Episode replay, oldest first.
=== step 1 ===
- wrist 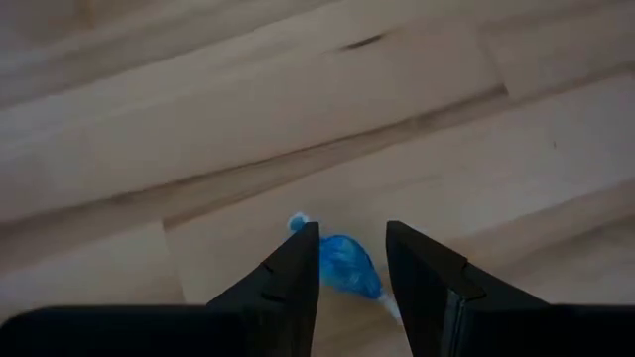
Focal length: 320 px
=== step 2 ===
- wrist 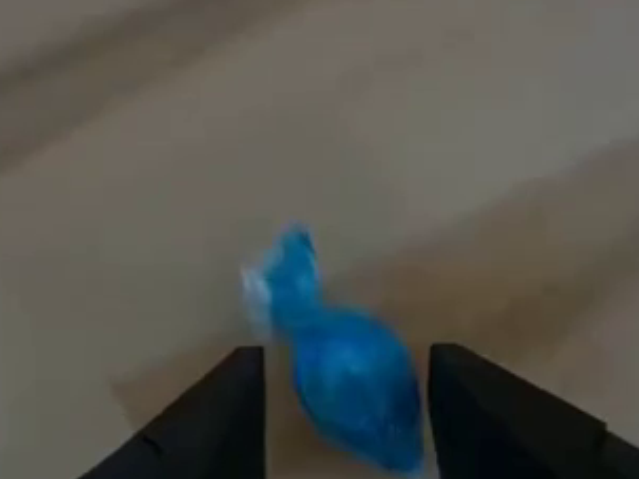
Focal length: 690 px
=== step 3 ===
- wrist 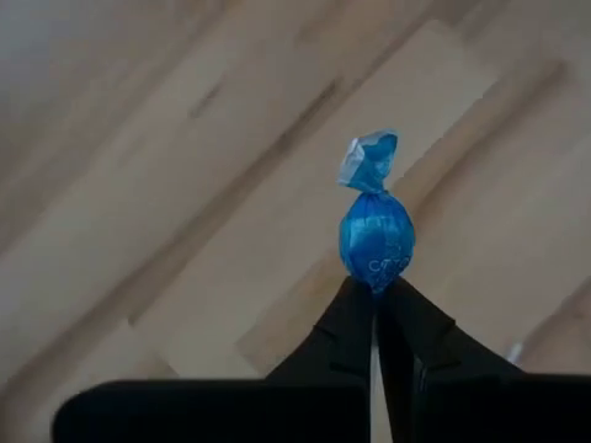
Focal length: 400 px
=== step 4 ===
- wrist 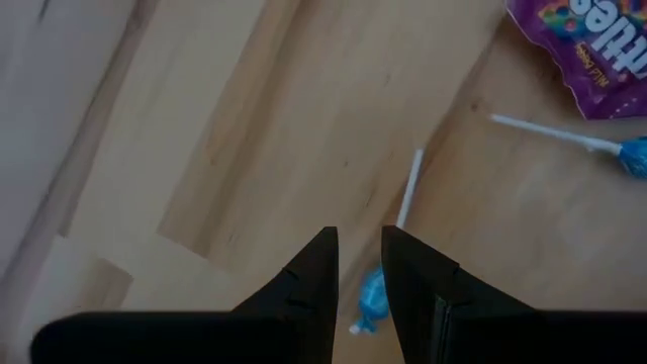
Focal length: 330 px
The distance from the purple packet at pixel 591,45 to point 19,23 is 244 mm.
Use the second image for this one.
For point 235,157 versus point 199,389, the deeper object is point 235,157.
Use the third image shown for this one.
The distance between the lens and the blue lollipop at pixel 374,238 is 88 mm.
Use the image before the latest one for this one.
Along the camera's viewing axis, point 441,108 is 175 mm out.
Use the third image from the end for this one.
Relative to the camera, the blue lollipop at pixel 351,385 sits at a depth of 102 mm.
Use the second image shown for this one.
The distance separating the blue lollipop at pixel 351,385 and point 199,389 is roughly 26 mm.
